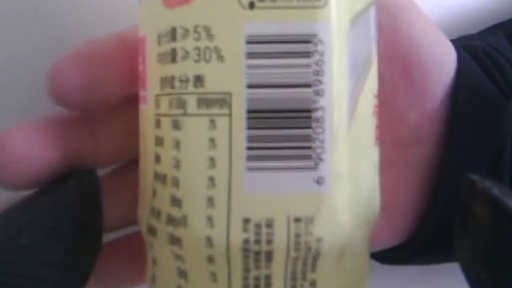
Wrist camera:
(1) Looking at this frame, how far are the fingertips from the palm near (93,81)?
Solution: 2.2in
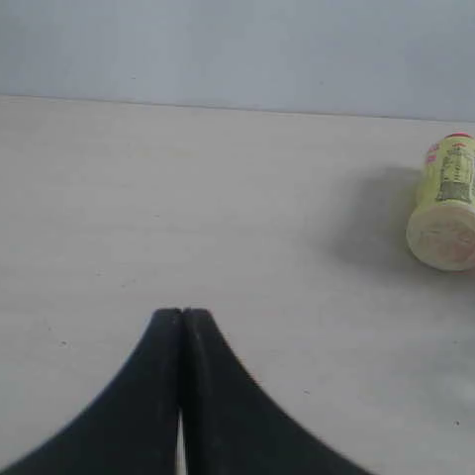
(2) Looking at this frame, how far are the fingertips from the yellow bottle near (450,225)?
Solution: 13.7in
